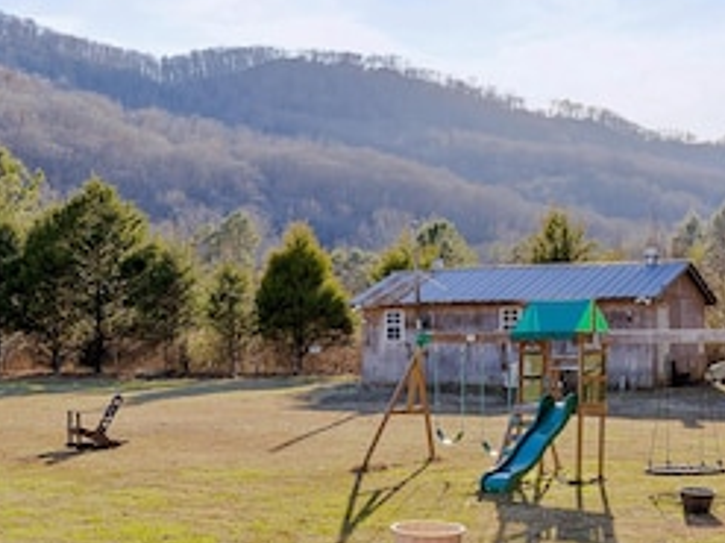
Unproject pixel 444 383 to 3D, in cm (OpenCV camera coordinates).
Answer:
(195, 263, 2647)

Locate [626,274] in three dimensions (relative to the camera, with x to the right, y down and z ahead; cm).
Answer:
(597, 8, 2532)

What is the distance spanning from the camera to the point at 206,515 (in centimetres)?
1039

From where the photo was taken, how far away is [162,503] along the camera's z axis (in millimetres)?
11049

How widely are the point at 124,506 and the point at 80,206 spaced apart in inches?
984

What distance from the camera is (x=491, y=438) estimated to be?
16.2 m

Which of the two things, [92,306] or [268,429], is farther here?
[92,306]

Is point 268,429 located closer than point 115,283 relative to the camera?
Yes

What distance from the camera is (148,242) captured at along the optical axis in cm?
3501

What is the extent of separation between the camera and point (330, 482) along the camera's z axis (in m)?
12.2

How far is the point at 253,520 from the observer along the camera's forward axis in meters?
10.1

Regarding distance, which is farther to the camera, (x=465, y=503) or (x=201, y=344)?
(x=201, y=344)

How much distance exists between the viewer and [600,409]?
11710 millimetres

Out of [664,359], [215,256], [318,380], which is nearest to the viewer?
[664,359]

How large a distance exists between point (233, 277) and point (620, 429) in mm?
18748

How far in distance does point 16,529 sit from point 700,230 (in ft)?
203

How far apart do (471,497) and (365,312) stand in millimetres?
16593

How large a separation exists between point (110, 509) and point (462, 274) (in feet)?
58.7

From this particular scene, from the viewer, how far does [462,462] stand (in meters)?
13.7

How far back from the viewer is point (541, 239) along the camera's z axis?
33322 mm

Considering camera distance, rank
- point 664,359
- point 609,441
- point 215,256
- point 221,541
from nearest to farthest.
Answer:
point 221,541
point 609,441
point 664,359
point 215,256

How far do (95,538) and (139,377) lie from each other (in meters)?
24.0

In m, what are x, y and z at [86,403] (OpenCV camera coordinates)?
(-5.60, 2.73, 23.64)
